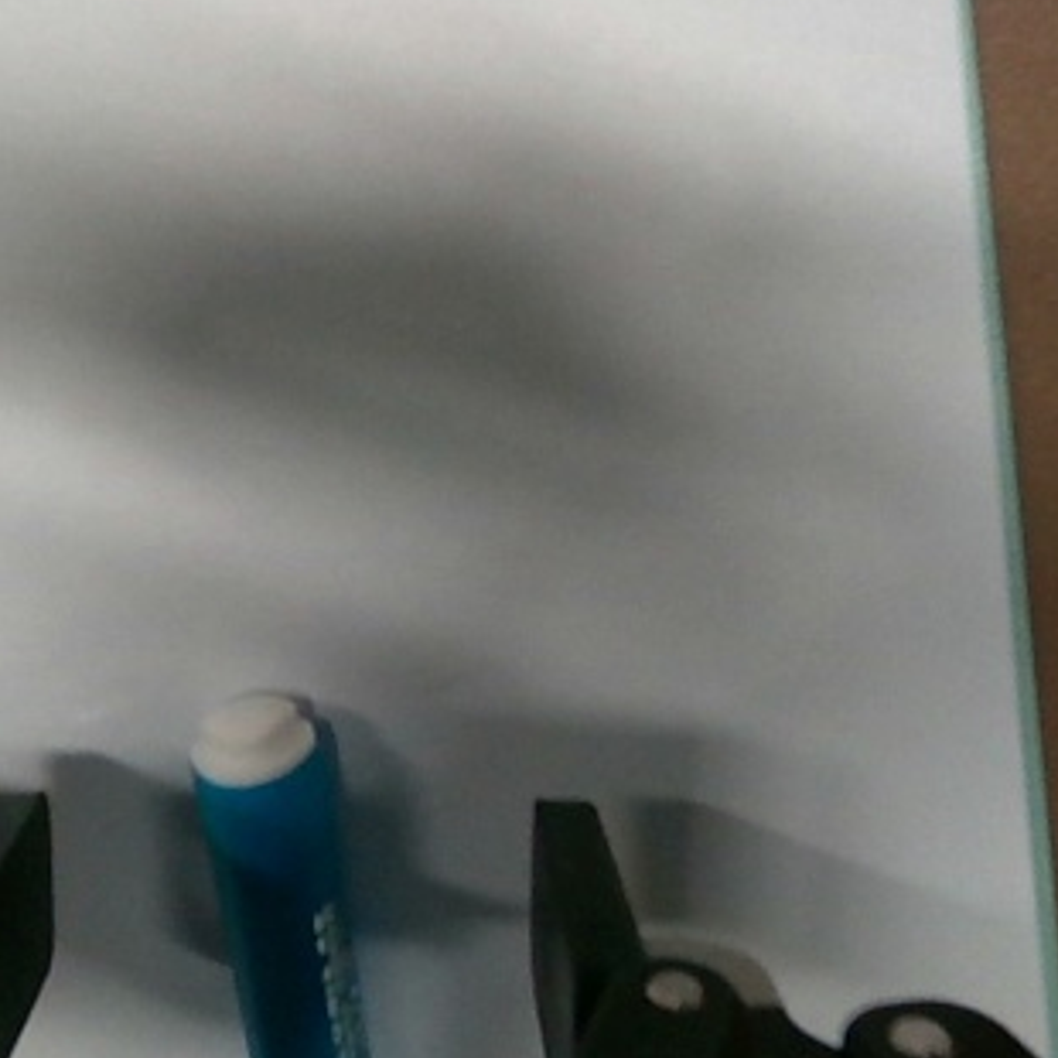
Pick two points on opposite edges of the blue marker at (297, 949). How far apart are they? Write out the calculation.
True size ≈ 1.5 cm
Endpoints: (230, 958), (348, 943)
Apparent size = √((348 − 230)² + (958 − 943)²) = 119 px
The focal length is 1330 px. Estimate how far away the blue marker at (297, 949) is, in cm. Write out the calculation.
Depth = focal length × true size ÷ apparent size = 1330 × 1.5 ÷ 119 = 16.8 cm
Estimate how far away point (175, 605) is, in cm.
16.5
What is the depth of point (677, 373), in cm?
15.6
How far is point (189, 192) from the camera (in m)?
0.155
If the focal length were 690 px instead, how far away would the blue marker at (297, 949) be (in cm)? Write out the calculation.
Depth = focal length × true size ÷ apparent size = 690 × 1.5 ÷ 119 = 8.7 cm
